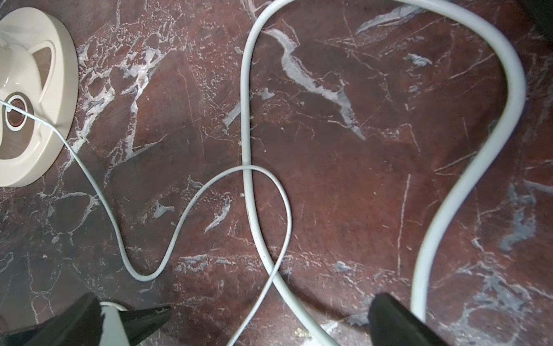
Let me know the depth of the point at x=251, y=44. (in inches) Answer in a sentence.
From the lens, the point at x=251, y=44 is about 8.9 in away.

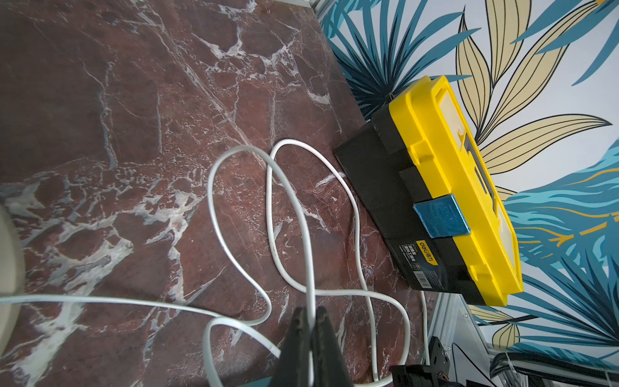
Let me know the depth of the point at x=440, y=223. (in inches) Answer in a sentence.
From the lens, the point at x=440, y=223 is about 13.3 in away.

